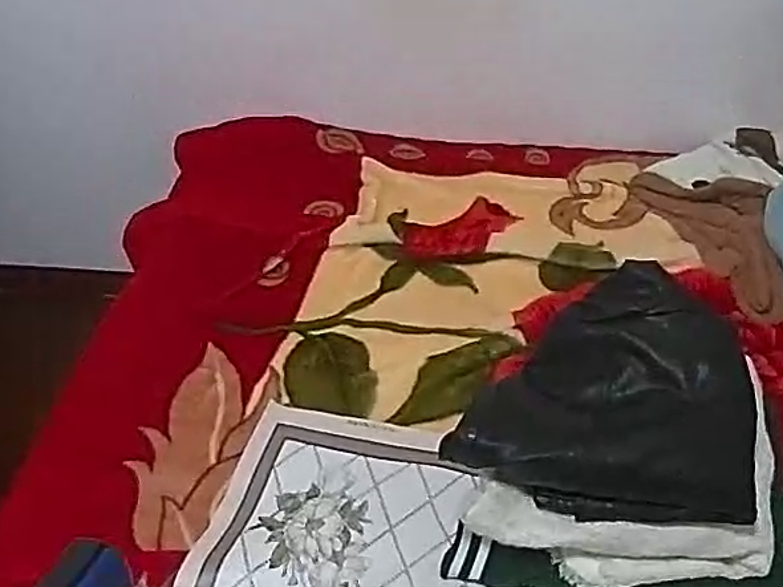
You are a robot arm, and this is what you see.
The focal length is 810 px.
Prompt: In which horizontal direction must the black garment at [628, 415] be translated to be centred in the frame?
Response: Left.

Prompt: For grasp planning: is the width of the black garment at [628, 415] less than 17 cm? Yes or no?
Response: No.

